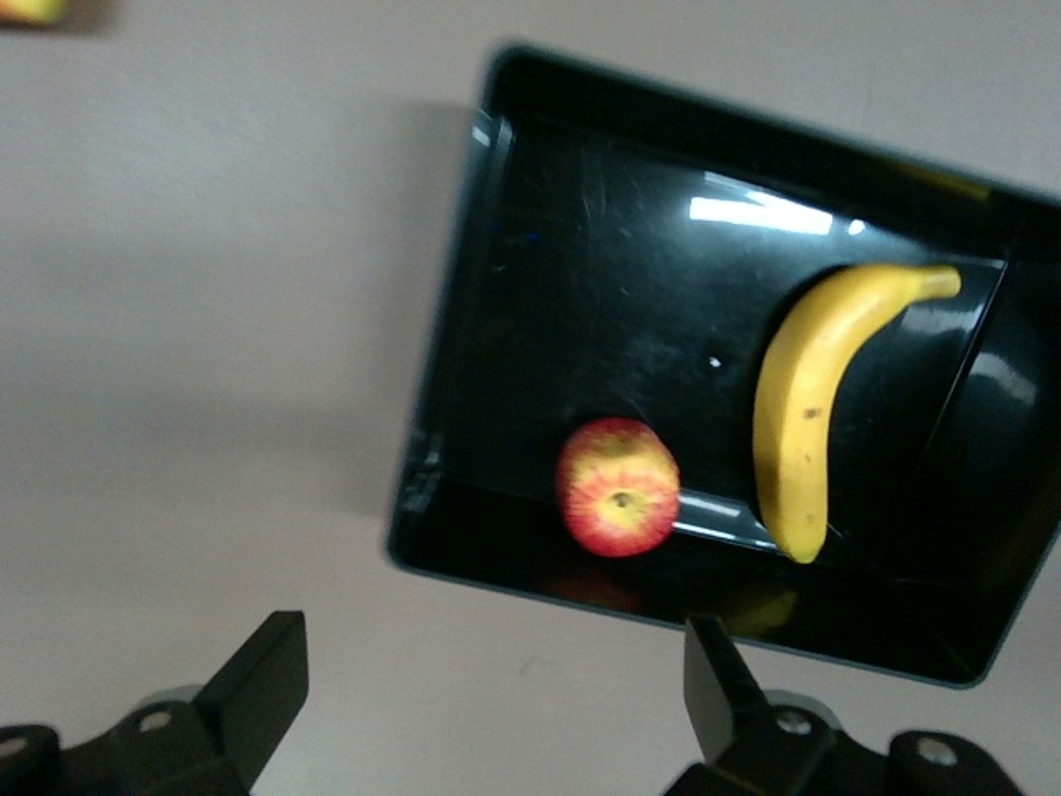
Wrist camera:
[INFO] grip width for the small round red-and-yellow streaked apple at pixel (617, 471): 7 centimetres
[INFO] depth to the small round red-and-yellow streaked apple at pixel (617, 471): 34 centimetres
